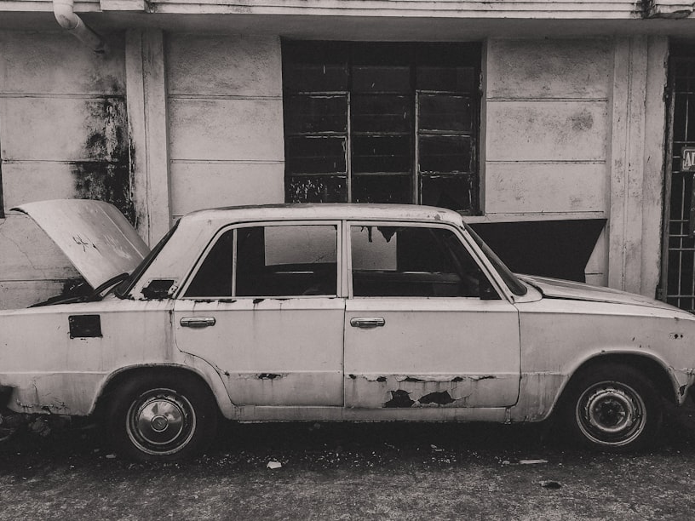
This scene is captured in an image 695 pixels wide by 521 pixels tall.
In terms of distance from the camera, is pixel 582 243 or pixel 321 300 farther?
pixel 582 243

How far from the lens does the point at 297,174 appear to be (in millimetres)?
6826

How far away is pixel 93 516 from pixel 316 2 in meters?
4.44

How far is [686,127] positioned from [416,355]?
4609 millimetres

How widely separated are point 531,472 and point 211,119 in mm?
4361

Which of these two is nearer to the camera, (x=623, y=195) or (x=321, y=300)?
(x=321, y=300)

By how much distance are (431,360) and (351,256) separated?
799mm

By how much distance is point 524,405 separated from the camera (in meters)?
4.10

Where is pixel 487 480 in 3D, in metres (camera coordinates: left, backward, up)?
(-0.82, -3.91, -1.29)

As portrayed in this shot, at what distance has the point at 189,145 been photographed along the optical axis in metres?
6.46

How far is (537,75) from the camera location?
21.9 feet

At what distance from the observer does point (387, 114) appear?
22.6 ft

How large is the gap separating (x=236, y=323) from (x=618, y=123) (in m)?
4.61

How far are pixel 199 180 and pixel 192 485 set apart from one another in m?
3.42

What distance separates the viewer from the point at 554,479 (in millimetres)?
3907

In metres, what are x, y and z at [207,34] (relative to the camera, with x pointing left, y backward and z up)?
(1.35, -6.42, 2.19)

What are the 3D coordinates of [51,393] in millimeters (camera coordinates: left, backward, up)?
(1799, -4034, -810)

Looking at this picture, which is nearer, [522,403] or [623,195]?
[522,403]

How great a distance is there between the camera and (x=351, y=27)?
20.7 feet

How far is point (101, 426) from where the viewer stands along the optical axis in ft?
14.8

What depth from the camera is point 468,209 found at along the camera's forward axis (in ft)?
22.9
